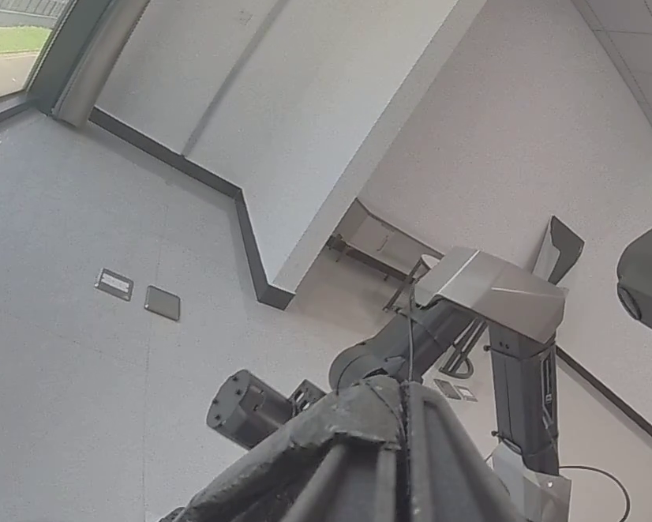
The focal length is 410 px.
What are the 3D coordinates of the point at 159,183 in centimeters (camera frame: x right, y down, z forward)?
(-92.7, -39.9, 218.5)

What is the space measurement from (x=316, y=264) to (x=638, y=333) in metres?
3.335

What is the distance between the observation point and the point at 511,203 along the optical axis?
337.1cm

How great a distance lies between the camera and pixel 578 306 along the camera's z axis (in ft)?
13.250

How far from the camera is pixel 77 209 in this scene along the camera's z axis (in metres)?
1.458

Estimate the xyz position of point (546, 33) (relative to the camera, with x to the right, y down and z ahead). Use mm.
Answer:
(1853, -1890, 2767)

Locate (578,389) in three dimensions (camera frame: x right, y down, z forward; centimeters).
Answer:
(245.8, 139.6, 361.5)

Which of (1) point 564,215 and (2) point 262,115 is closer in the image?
(2) point 262,115

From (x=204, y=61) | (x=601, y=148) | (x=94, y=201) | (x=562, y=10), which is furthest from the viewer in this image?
(x=601, y=148)

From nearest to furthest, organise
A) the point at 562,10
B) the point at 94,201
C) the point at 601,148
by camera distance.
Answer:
the point at 94,201 → the point at 562,10 → the point at 601,148

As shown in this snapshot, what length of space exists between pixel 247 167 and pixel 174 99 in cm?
64.7

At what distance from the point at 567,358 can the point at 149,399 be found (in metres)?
4.279

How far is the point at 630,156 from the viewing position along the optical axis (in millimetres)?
3596

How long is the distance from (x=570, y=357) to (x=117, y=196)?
442.0 cm

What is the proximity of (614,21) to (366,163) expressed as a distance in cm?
289.1

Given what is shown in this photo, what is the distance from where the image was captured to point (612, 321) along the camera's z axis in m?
3.681

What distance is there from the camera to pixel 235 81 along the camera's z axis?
2.411 m

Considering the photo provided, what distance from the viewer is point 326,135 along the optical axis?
1895mm

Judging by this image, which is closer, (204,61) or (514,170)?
(204,61)

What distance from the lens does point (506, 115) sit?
300.1cm

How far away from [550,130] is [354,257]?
2.116 metres

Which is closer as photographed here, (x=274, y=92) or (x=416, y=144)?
(x=274, y=92)

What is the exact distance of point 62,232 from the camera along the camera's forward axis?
129.2 cm
